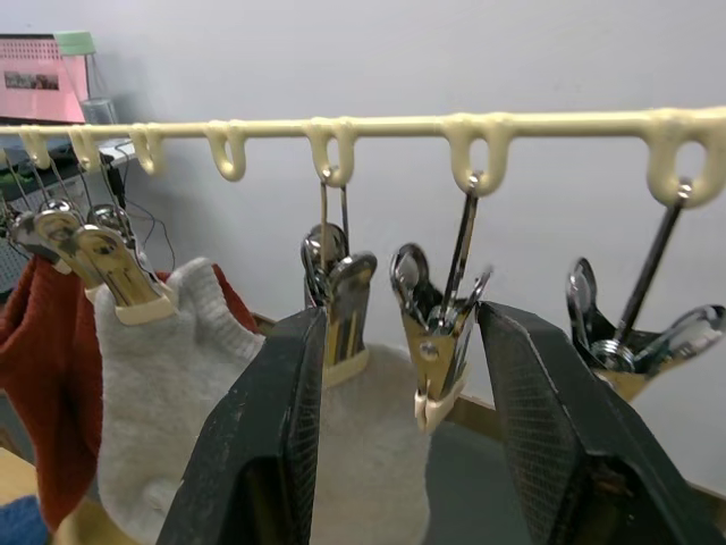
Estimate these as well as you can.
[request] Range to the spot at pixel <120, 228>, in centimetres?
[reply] The z-distance from the camera to the spot at pixel <120, 228> is 16.7 centimetres.
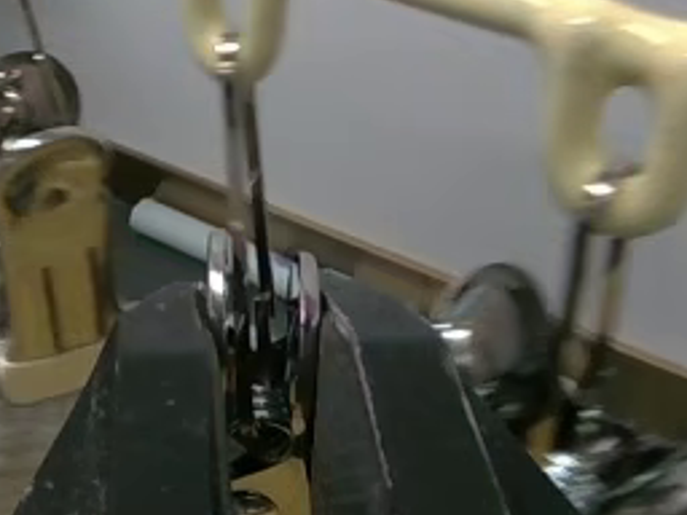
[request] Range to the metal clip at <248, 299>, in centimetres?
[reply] The z-distance from the camera to the metal clip at <248, 299> is 9.7 centimetres.
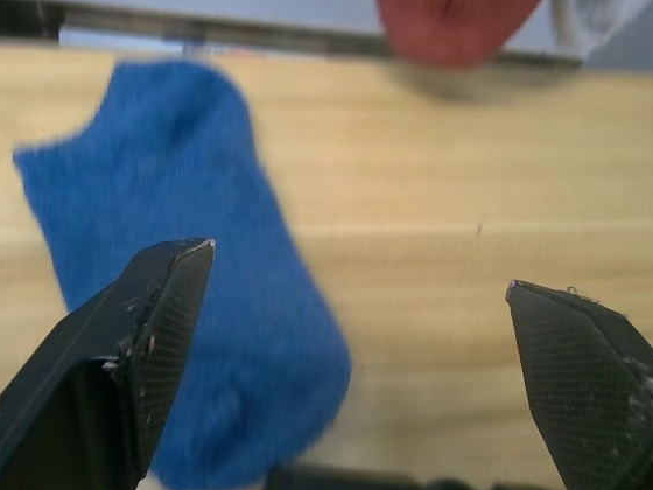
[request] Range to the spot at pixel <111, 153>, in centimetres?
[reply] The z-distance from the camera to the spot at pixel <111, 153> is 18.8 centimetres.
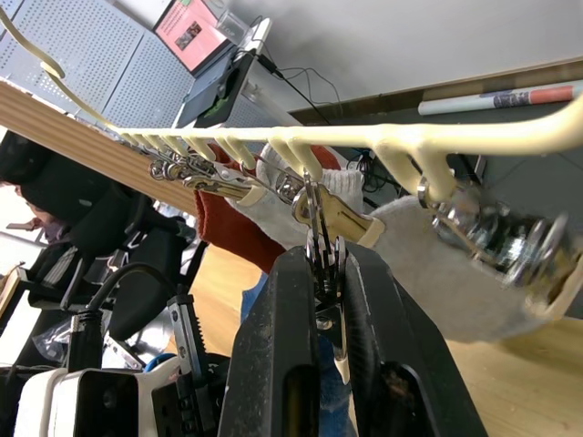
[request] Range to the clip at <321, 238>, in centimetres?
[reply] The z-distance from the camera to the clip at <321, 238> is 9.9 centimetres.
